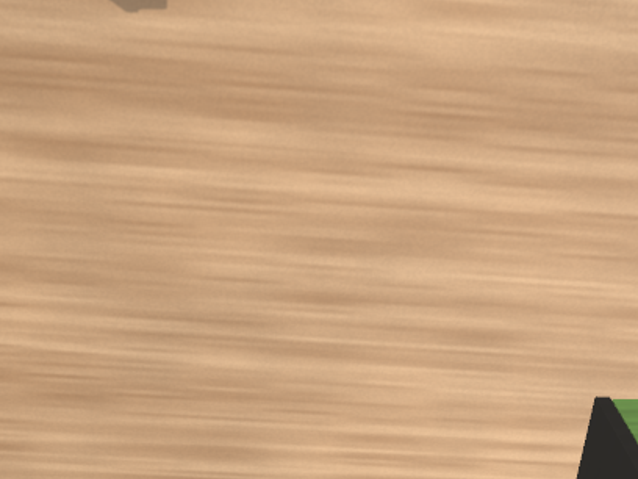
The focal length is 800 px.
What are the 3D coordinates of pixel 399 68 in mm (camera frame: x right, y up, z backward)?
(15, 33, -156)

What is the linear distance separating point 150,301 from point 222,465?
5.3cm

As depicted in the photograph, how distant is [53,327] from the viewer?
0.589ft

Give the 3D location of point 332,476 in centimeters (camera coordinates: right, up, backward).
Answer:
(0.3, -6.1, -20.9)

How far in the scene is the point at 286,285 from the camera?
0.179 metres

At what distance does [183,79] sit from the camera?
0.153 meters

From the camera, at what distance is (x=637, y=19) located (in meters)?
0.156

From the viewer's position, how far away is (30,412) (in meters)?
0.191

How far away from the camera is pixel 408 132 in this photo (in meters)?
0.163

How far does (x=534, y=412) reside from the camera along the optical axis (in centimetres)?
20.3

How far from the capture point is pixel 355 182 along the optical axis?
0.168m

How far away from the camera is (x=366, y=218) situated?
0.172m

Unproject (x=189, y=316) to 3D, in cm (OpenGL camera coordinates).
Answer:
(-2.9, -1.8, -18.1)
